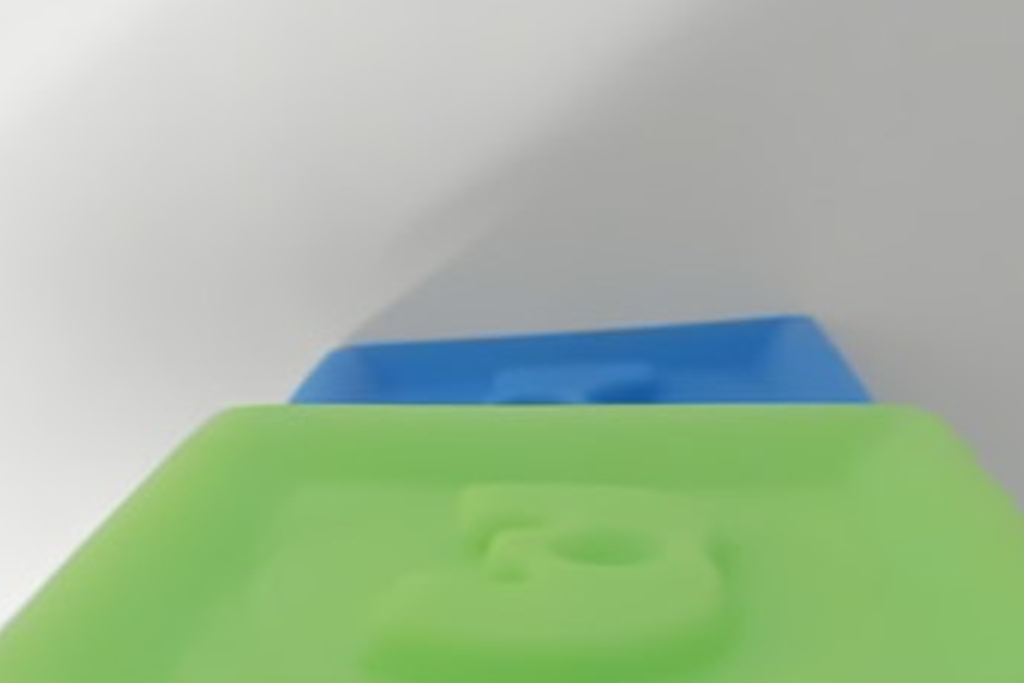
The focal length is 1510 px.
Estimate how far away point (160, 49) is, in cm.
15.6
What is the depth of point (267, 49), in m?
0.156
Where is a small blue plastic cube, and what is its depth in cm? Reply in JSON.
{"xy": [756, 360], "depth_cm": 15.3}
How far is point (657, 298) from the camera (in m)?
0.164
